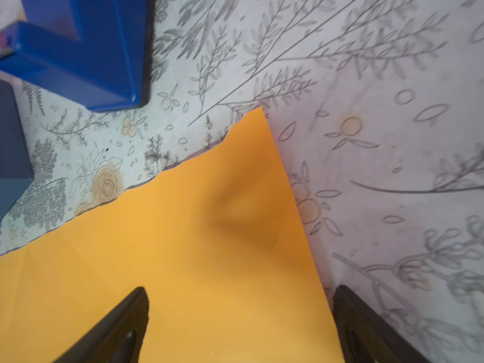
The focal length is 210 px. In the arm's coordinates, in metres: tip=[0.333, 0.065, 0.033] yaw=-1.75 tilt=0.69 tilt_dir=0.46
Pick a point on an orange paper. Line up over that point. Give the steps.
Orange paper: at (202, 236)
Going straight down, the gripper lands at: (256, 282)
Error right in the image ≈ -0.035 m
Error up in the image ≈ 0.021 m
Image right, in the arm's axes = (cos(yaw), sin(yaw)) = (cos(-1.75), sin(-1.75)) = (-0.178, -0.984)
Image up, in the arm's axes = (-sin(yaw), cos(yaw)) = (0.984, -0.178)
Move = error right × image right + error up × image up = -0.035 × (-0.178, -0.984) + 0.021 × (0.984, -0.178) = (0.027, 0.031) m
Target = tip + move = (0.333, 0.065) + (0.027, 0.031) = (0.360, 0.096) m
Length of the move = √(0.027² + 0.031²) = 0.041 m
Lined up already (within 0.02 m)? 0.041 ≥ 0.02, so no
